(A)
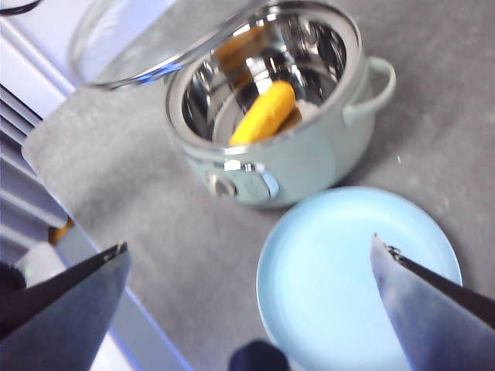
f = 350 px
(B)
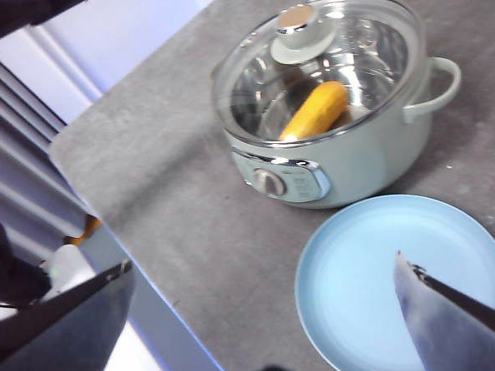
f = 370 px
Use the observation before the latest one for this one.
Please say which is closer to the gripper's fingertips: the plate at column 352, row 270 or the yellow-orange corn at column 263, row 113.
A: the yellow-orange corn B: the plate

B

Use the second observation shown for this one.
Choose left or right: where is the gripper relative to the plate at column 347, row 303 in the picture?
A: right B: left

B

